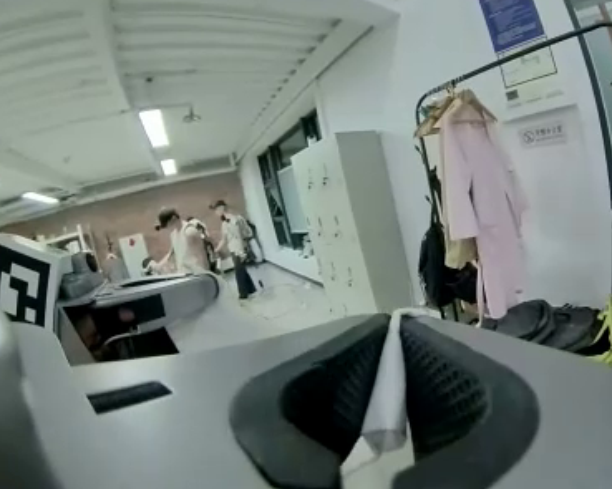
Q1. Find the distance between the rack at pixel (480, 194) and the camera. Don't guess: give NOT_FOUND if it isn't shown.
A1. 0.837 m

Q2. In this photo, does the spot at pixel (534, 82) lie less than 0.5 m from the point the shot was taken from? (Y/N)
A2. N

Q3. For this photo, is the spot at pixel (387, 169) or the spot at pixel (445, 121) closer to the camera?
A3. The spot at pixel (445, 121)

